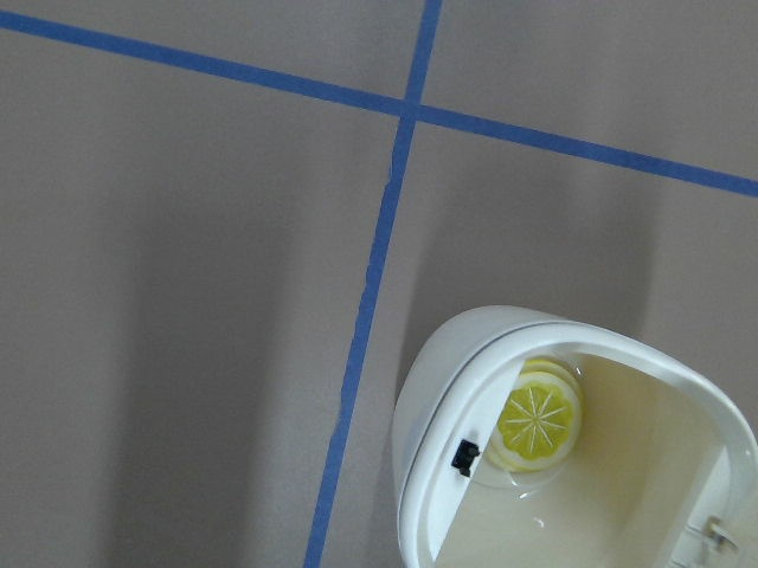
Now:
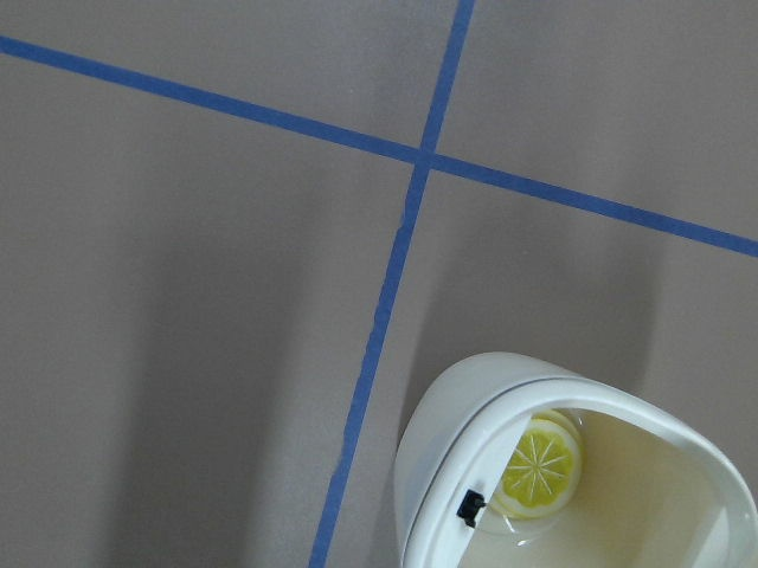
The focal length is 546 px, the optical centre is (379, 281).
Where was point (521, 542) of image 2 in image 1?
[523, 495]
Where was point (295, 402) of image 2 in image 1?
[290, 366]
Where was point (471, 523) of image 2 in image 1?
[466, 473]
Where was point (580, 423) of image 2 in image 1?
[579, 372]
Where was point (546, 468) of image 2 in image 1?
[546, 420]
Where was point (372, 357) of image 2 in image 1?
[366, 318]
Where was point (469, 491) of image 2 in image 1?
[463, 441]
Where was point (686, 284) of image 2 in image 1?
[684, 229]
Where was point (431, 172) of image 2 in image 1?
[417, 124]
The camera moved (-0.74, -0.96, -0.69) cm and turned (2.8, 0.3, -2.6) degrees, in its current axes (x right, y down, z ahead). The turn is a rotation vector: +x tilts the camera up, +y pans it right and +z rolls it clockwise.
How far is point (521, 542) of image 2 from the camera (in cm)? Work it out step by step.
Same point in image 1: (523, 495)
Lens distortion: small
With the camera's turn undone = (523, 495) rotated by (-2.8, -0.3, 2.6) degrees = (512, 533)
Shift in x = 512 - 521 = -9 px, too small to triangulate
Estimated depth: about 34.7 cm
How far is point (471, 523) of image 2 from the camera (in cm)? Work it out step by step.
Same point in image 1: (466, 473)
Lens distortion: small
With the camera's turn undone = (466, 473) rotated by (-2.8, -0.3, 2.6) degrees = (455, 507)
Shift in x = 455 - 471 = -16 px
Pixels from centre = 455 - 379 = 76 px
Depth = (focal length * move right - pixels from centre * move ahead) / shift = (546 * (-0.74) - 76 * (-0.69)) / (-16) = (-404.04 - (-52.44)) / (-16) = -351.6 / (-16) = 22.0 cm
